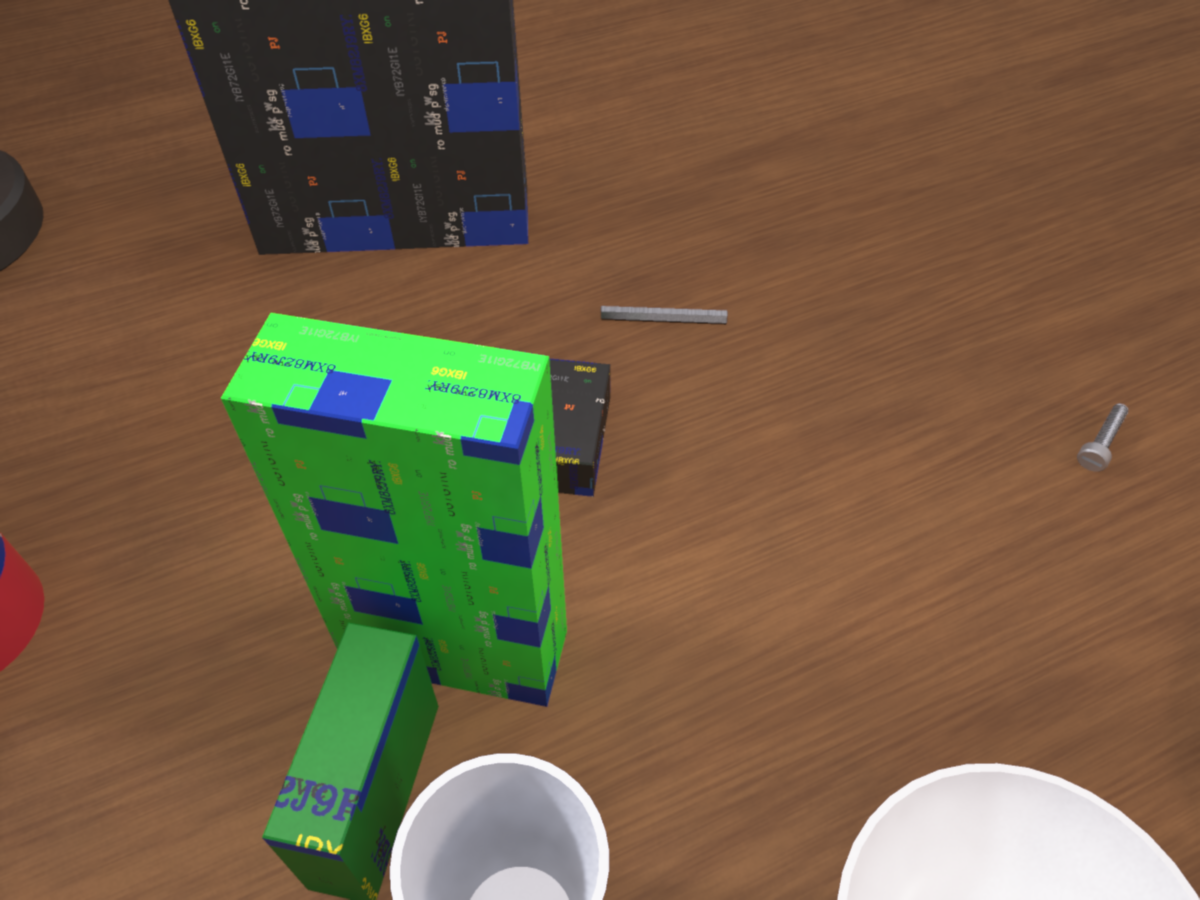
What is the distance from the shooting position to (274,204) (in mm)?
604

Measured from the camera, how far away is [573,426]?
1.678 feet

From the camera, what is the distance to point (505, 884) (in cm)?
40.0

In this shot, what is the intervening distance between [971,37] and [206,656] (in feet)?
2.311

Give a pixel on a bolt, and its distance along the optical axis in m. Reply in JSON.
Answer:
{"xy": [1098, 449], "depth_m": 0.518}

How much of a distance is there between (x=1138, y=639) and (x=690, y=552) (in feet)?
0.692

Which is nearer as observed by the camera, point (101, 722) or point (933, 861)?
point (933, 861)

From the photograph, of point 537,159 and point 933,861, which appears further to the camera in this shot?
point 537,159

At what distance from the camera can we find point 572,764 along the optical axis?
0.434 metres

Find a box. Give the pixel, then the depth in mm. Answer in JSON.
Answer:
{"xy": [415, 492], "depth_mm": 332}

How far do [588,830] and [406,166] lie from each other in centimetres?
39.9

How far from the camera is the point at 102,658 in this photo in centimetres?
46.5

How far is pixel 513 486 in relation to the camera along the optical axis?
0.317m

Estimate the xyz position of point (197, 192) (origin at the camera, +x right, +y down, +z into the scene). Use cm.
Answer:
(-26.8, -17.2, 67.3)

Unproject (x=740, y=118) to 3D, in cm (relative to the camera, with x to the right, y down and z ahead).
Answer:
(10.0, -23.7, 72.1)

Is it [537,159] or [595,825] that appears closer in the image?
[595,825]

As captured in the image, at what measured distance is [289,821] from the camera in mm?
351

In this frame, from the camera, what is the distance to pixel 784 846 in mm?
412

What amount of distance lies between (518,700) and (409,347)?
0.193 m
